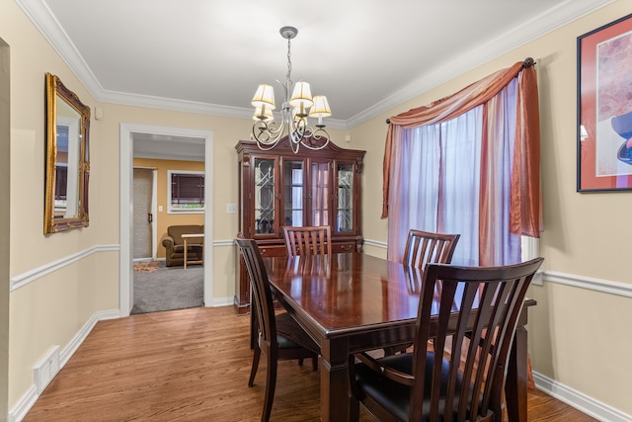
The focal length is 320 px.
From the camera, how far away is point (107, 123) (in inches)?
131

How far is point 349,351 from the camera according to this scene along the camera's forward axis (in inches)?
43.1

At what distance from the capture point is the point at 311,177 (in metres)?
3.73

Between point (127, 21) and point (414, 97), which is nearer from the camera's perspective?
point (127, 21)

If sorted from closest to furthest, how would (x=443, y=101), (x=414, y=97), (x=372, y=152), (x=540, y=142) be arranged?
(x=540, y=142) < (x=443, y=101) < (x=414, y=97) < (x=372, y=152)

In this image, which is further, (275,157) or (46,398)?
(275,157)

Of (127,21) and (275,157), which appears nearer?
(127,21)

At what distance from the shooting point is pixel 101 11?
6.39 feet

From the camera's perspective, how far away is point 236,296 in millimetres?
3674

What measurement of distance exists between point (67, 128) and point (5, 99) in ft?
2.74

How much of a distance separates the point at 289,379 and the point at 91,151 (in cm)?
277

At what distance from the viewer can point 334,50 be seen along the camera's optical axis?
2420 millimetres

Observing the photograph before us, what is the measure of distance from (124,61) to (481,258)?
3191 mm

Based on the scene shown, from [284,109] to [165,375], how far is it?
204 cm

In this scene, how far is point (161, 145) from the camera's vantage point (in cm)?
570

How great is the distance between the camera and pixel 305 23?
206cm

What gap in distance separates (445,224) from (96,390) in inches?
110

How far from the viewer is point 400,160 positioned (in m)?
3.21

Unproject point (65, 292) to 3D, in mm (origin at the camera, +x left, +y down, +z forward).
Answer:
(1939, 627, 2463)

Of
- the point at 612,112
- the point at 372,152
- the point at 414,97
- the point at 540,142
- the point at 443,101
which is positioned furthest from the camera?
the point at 372,152

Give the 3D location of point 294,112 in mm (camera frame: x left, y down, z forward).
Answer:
(142, -660, 2125)

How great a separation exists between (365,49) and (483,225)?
61.6 inches

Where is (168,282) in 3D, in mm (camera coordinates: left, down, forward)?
(2321, 1118, 5000)
